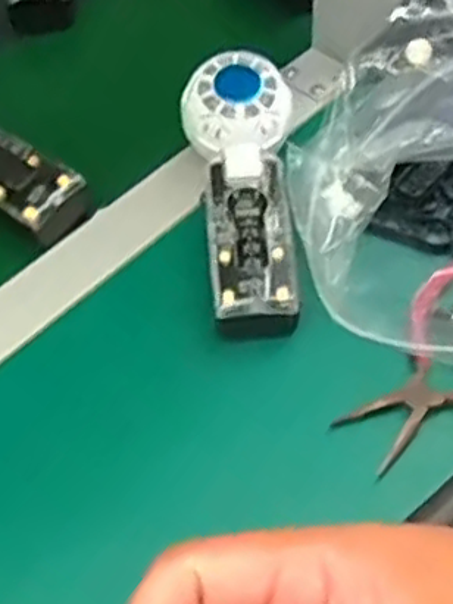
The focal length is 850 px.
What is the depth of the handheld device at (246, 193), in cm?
47.4
